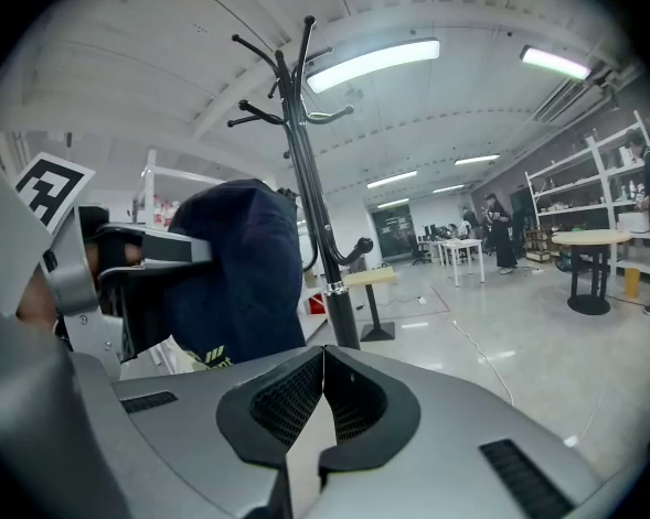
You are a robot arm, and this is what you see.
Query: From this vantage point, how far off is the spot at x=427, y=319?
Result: ~177.4 cm
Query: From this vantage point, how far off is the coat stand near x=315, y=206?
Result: ~31.2 cm
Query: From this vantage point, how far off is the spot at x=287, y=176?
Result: ~300.9 cm
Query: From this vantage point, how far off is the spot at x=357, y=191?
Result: ~470.2 cm
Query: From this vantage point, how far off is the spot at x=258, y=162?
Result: ~228.1 cm
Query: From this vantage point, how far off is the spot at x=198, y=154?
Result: ~151.7 cm
